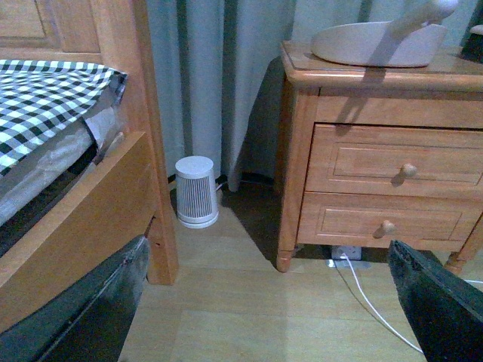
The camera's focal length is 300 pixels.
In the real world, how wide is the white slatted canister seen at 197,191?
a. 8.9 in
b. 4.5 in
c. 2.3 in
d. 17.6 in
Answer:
b
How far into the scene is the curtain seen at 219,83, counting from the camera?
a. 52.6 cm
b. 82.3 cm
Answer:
b
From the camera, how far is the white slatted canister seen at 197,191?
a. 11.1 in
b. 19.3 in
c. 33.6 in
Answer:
c
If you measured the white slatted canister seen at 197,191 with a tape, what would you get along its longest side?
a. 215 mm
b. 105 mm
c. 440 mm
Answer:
a
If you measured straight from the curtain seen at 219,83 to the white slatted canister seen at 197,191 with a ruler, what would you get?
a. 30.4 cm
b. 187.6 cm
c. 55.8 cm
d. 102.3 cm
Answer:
a
